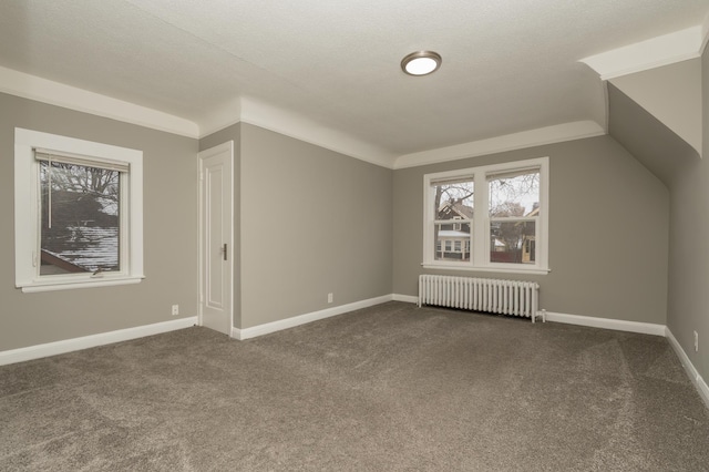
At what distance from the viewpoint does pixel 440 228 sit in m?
5.54

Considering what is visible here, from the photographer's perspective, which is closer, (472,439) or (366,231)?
(472,439)

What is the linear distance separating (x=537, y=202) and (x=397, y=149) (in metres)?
2.26

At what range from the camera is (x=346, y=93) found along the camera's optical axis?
3.48 meters

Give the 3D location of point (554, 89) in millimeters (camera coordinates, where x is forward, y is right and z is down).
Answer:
(3330, 2000, -1468)

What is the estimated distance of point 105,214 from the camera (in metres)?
3.58

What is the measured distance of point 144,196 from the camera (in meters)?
3.76

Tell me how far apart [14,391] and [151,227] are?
188cm

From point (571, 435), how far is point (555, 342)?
1905 mm

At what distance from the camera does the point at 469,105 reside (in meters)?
3.75

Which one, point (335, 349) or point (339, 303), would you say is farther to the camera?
point (339, 303)

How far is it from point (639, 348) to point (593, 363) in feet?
2.74

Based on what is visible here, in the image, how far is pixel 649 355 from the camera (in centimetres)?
311

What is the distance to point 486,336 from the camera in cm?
379

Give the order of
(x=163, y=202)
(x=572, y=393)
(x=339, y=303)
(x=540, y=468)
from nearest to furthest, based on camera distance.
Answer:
(x=540, y=468)
(x=572, y=393)
(x=163, y=202)
(x=339, y=303)

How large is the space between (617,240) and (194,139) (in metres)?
5.37

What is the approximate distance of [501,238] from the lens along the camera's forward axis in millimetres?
4938

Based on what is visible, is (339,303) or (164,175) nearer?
(164,175)

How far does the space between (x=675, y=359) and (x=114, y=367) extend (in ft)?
16.1

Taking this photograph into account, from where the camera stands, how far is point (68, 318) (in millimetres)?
3221

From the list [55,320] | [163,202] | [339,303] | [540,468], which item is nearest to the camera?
[540,468]

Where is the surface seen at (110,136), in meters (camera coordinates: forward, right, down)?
(3.51, -2.57, -1.04)

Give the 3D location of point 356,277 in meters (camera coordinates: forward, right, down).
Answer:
(5.19, 0.03, 0.65)
